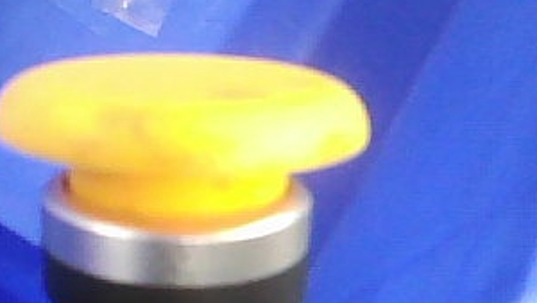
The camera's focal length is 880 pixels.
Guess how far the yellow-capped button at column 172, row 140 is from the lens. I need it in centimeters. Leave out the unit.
8.8
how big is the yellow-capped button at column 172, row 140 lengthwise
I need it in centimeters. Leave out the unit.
4.0
